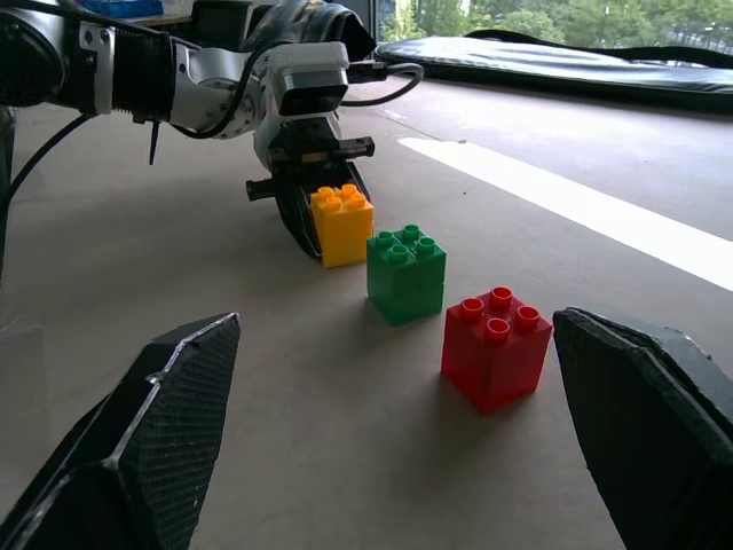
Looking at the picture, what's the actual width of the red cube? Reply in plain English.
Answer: Best guess: 4.9 cm.
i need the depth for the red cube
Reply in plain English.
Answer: Its depth is about 17.1 cm.
